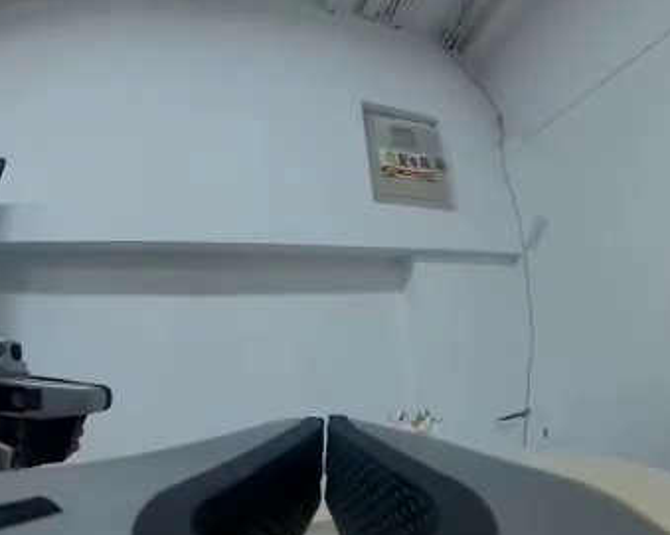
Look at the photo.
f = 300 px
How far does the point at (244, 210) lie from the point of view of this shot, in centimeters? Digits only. 102.7
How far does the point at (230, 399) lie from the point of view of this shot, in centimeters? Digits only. 98.6
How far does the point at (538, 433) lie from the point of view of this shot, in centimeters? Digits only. 123.2
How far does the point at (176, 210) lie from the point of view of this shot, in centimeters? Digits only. 95.2
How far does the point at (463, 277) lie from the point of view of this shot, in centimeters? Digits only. 130.5
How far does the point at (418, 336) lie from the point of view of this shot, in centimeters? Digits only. 121.1
